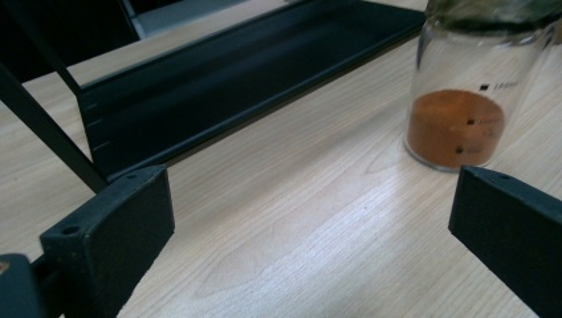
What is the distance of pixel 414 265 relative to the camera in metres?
0.093

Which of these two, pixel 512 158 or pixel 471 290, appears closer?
pixel 471 290

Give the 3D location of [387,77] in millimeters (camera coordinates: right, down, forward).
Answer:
(65, -50, 176)

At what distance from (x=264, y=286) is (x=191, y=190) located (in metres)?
0.059

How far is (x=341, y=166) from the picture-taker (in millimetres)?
129

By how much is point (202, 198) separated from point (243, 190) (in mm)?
19

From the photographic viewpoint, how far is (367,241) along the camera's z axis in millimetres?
101

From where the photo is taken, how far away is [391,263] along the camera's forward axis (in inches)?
3.72

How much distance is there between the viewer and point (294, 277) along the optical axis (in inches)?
3.77

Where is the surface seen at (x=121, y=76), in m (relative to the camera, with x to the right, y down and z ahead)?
(-0.123, -0.064, 0.219)

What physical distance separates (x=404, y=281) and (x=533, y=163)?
7.5 centimetres

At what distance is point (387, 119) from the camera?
147mm

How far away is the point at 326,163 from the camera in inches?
5.19

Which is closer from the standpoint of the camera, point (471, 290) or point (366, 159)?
point (471, 290)

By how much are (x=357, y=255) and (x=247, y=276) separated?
0.126ft

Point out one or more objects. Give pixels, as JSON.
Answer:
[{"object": "low shelf", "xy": [219, 85]}]

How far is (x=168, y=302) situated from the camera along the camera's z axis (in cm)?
9.6

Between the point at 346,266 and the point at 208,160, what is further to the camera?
the point at 208,160
